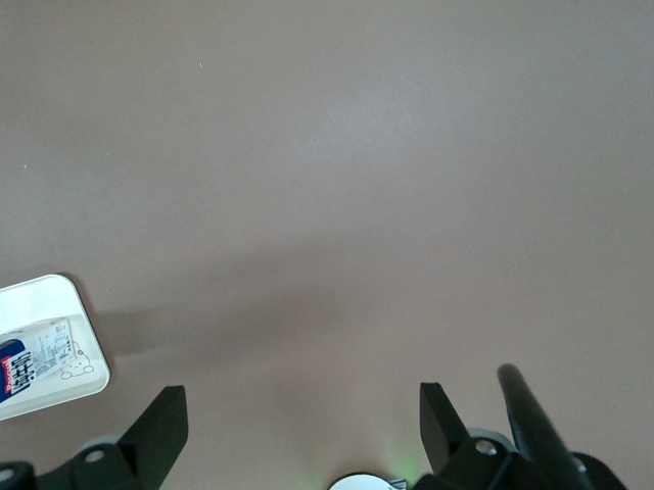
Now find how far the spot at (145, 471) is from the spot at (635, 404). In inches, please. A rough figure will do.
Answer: About 35 in
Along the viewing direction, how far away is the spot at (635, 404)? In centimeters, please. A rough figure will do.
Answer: About 72 cm
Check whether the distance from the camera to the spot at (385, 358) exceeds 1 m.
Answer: No
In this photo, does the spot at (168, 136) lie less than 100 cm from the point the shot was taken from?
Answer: Yes
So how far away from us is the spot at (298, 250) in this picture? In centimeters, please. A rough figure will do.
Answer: About 66 cm
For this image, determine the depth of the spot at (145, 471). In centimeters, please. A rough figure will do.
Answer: About 12 cm
